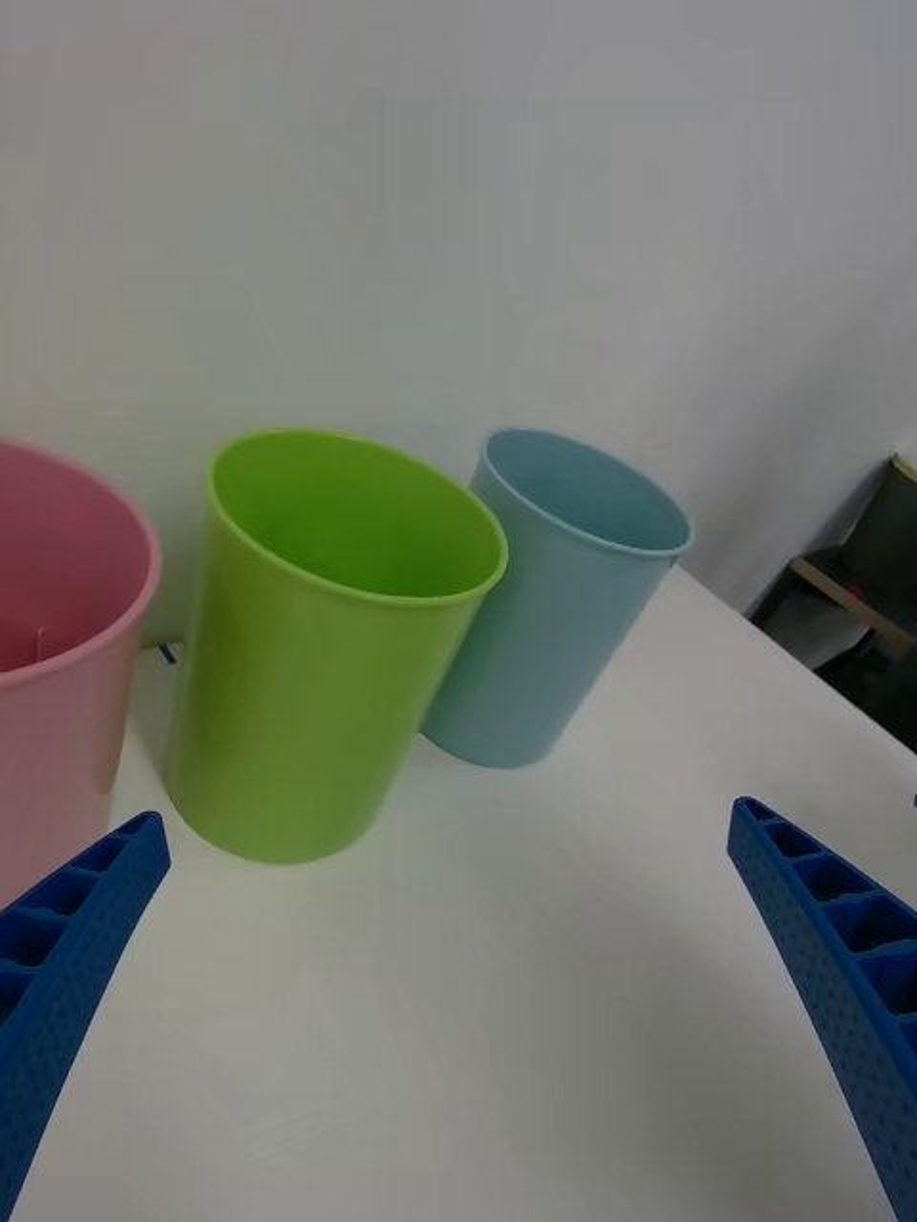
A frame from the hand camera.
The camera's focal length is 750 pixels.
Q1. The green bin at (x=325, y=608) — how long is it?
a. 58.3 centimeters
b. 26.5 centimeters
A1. b.

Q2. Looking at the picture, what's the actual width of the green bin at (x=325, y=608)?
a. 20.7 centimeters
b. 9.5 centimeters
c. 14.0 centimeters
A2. c.

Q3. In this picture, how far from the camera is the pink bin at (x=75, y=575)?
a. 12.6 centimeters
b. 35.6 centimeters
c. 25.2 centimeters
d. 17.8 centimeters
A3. b.

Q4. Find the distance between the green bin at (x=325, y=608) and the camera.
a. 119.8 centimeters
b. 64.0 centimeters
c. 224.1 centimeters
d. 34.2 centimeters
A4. d.

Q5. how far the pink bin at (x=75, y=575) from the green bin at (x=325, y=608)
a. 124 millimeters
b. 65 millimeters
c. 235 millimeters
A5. a.

